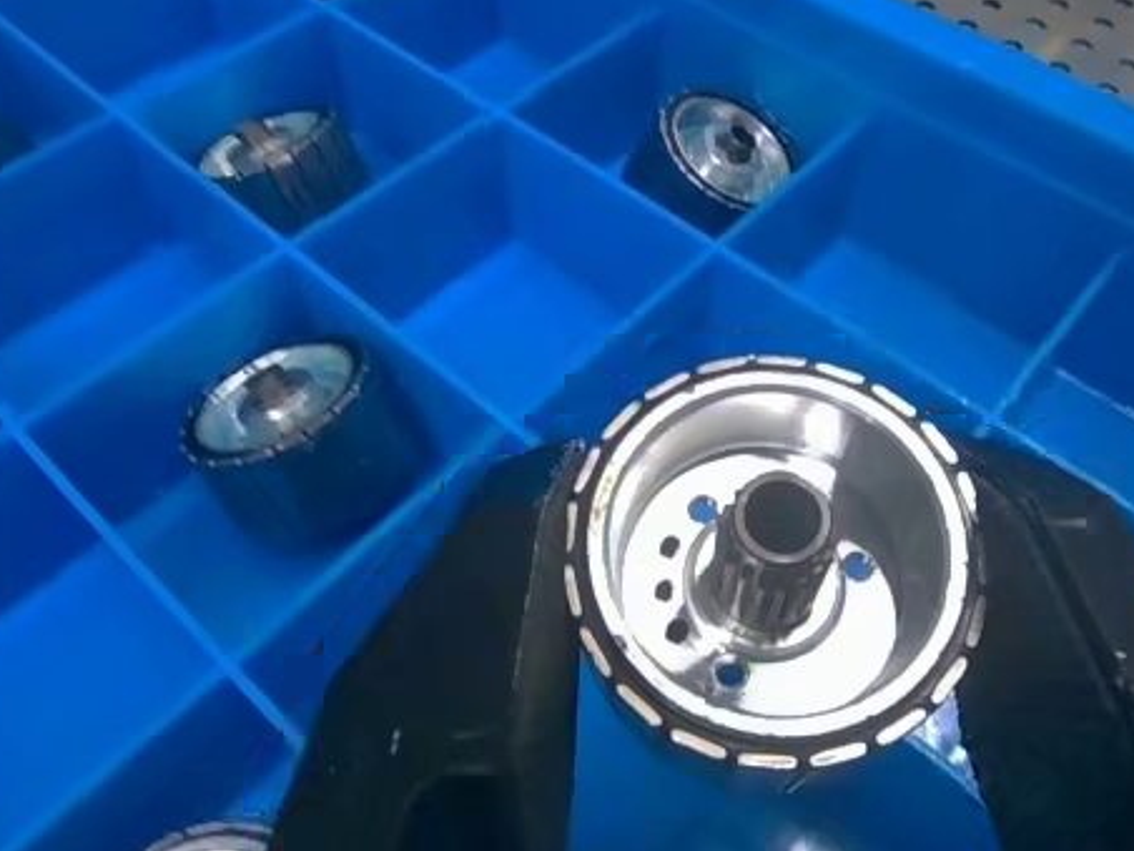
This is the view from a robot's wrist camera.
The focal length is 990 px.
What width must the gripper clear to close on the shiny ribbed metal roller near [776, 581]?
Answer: about 3.7 centimeters
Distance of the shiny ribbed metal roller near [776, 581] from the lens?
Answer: about 8.3 centimeters
